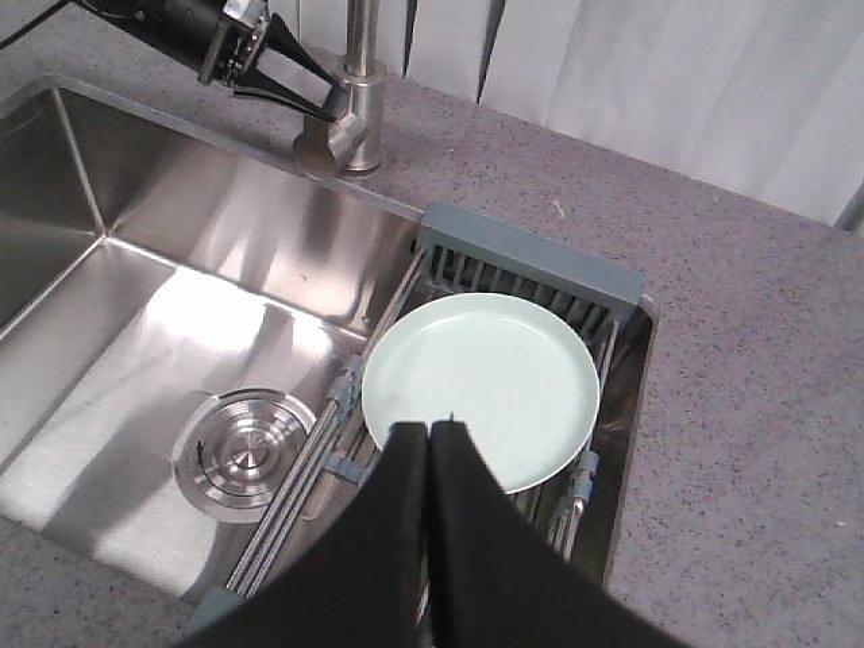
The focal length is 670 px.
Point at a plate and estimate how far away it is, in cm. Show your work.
Pixel: (488, 361)
Edge pixels: (376, 346), (593, 423)
Apparent span = sqrt((593 - 376)**2 + (423 - 346)**2) = 230 px
Real span ~ 17.8 cm
Distance from the camera = focal length * real span / apparent span = 670 * 17.8 / 230 = 51.9 cm
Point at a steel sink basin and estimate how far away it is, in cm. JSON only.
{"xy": [191, 286], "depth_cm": 73.8}
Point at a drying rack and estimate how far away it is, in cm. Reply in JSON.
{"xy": [466, 253], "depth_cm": 56.9}
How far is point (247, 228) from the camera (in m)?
0.668
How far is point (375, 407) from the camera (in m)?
0.514
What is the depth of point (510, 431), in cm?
50.2
